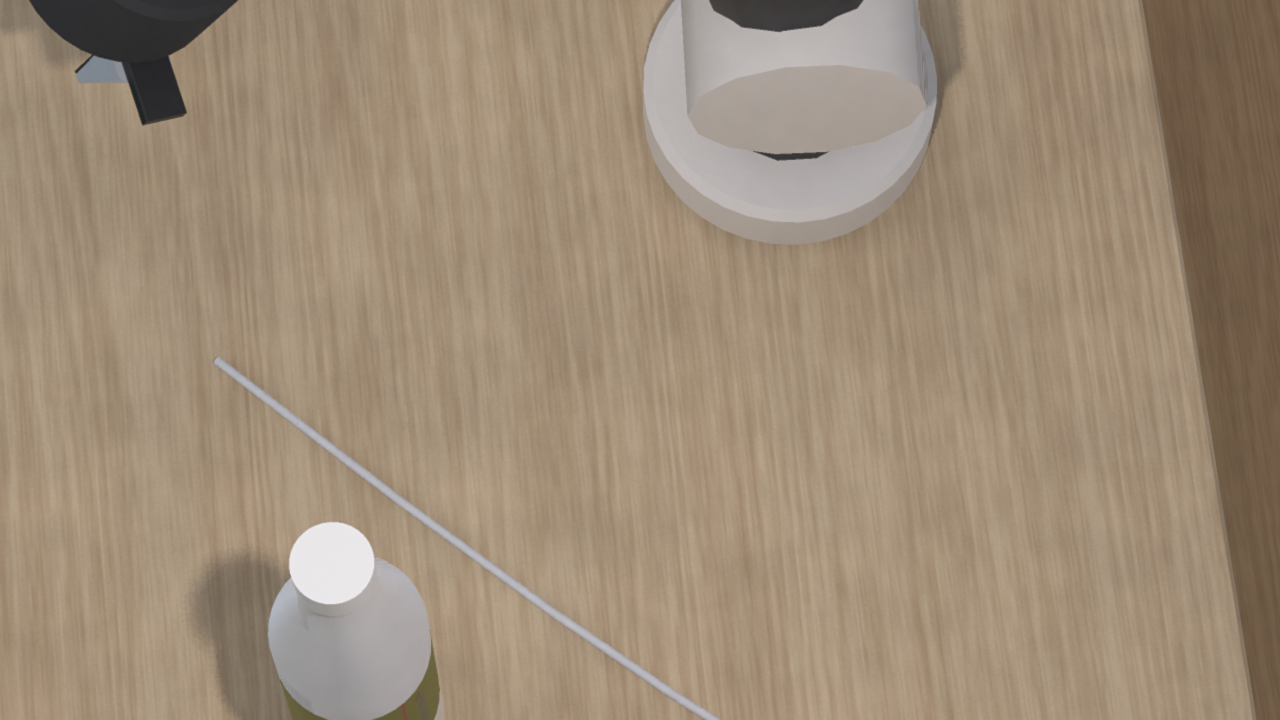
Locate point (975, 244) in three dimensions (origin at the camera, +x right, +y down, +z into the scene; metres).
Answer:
(0.141, -0.049, 1.781)

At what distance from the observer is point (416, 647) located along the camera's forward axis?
5.172 feet

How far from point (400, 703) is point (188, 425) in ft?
0.693

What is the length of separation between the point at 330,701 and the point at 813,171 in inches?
13.01

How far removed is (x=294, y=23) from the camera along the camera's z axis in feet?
5.946

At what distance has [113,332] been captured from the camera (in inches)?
69.62

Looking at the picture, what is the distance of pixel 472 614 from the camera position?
173.0 cm

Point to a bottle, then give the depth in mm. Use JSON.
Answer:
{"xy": [351, 634], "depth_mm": 1534}

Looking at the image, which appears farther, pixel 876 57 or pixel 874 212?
pixel 874 212

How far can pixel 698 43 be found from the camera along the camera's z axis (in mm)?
1648

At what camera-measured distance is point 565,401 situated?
1.759 metres

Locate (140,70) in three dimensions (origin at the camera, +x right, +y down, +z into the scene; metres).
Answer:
(-0.189, -0.109, 1.601)

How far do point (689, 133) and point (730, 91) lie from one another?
0.398 ft

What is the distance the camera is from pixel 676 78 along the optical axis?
176.7 cm

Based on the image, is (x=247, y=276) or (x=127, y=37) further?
(x=247, y=276)

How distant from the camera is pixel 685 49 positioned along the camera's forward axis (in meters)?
1.667

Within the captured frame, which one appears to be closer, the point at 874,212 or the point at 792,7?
the point at 792,7

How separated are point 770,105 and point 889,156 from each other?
115mm
